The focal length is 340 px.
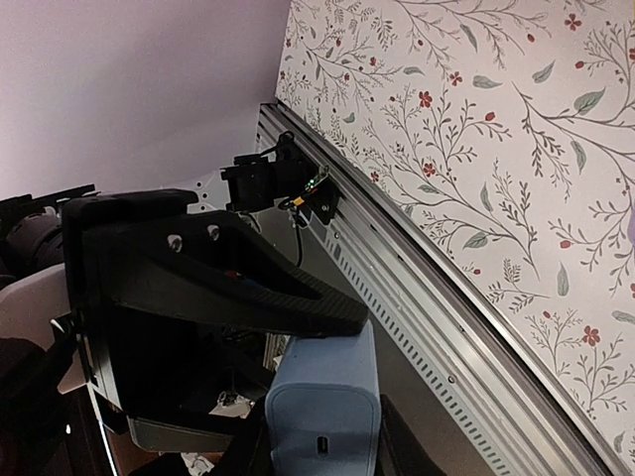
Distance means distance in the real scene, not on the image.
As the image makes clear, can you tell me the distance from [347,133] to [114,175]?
50.1cm

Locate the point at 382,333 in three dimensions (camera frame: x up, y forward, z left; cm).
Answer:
(-14.7, 49.1, -9.5)

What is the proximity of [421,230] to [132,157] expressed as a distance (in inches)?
22.71

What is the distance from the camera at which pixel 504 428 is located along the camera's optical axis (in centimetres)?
31.1

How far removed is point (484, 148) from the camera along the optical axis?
0.943 ft

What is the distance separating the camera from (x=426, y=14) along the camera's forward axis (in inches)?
11.62

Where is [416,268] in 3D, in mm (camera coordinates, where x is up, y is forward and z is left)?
(-39, 405, -119)

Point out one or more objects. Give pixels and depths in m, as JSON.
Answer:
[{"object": "plug", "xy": [322, 411], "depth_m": 0.071}, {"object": "floral cloth", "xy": [476, 130], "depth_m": 0.290}]

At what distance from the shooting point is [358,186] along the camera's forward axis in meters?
0.469

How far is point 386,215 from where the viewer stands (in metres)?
0.433

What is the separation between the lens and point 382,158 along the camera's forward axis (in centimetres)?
41.2

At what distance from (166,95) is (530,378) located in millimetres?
721

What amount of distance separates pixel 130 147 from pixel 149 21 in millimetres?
258

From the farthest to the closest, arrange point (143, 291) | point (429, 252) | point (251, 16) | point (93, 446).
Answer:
point (93, 446)
point (251, 16)
point (429, 252)
point (143, 291)

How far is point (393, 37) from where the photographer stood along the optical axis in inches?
13.49

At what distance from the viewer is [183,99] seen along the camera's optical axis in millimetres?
588

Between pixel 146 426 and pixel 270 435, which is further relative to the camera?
pixel 146 426

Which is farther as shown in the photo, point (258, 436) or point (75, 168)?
point (75, 168)
